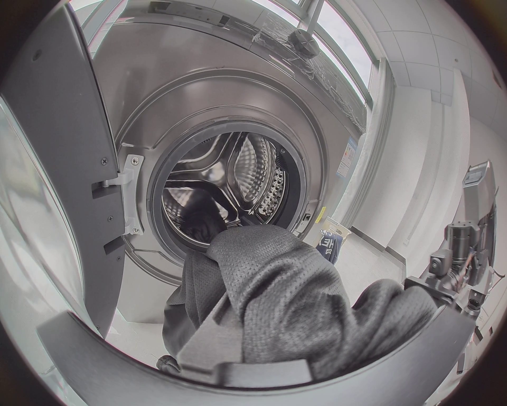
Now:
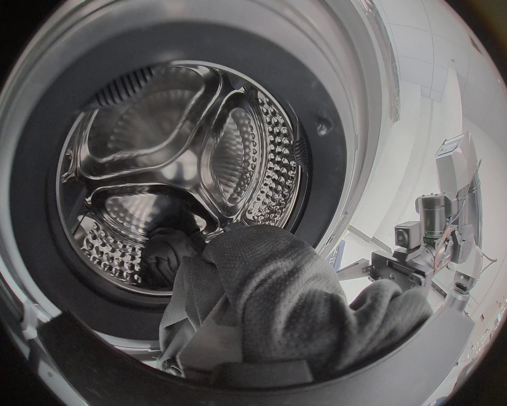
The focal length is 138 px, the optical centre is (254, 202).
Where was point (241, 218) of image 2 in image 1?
[255, 211]
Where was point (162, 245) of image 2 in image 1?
[198, 221]
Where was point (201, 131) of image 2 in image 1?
[228, 148]
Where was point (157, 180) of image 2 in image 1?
[198, 178]
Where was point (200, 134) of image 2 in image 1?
[227, 151]
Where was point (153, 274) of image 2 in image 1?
hidden
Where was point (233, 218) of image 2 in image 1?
[248, 211]
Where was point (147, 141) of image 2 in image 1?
[193, 153]
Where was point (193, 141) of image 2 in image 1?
[223, 155]
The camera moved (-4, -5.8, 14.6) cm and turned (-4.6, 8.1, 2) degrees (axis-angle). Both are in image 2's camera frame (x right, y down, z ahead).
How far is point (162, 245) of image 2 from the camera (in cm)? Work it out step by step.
Same point in image 1: (198, 221)
Lens distortion: too large to triangulate
Depth ≈ 25.8 cm
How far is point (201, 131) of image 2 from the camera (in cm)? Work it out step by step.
Same point in image 1: (228, 148)
Lens distortion: too large to triangulate
Depth ≈ 27.8 cm
